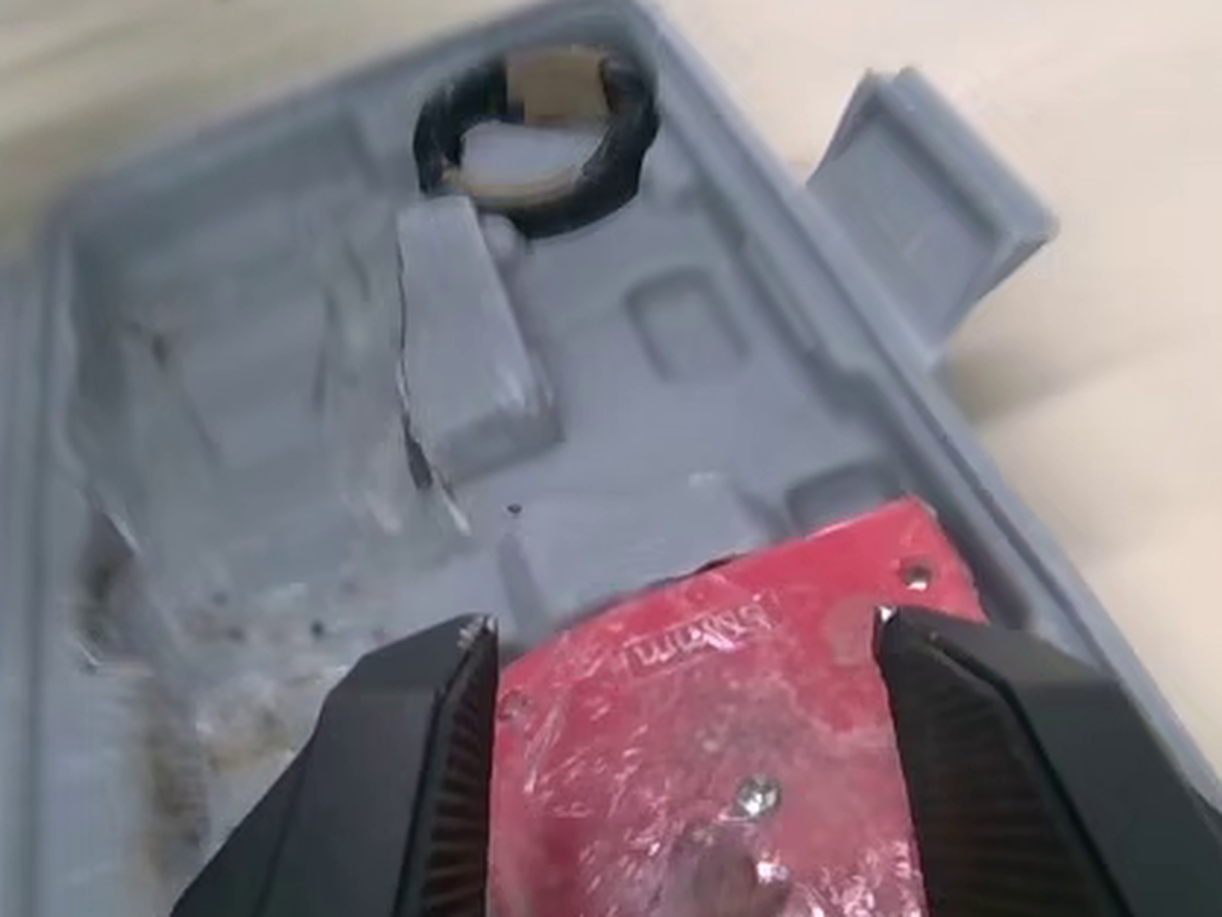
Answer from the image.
> Can the hand, opened 3in, get around the black tape roll? Write 1 for yes and 0 for no.
1
> Where along the depth axis is the black tape roll, counting from the camera?
about 8.6in
